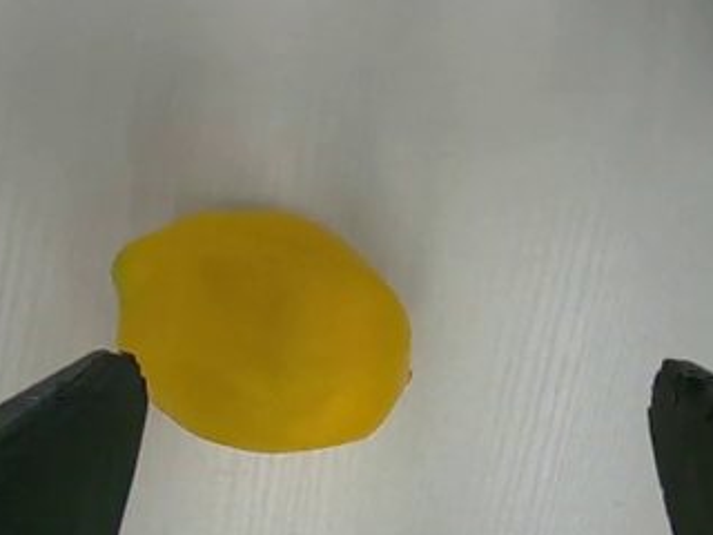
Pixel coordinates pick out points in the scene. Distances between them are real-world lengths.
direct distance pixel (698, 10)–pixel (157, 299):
7.8 in
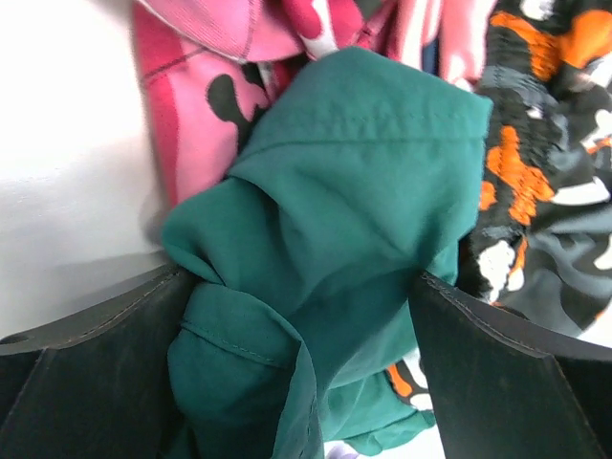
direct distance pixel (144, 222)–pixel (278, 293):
2.2 in
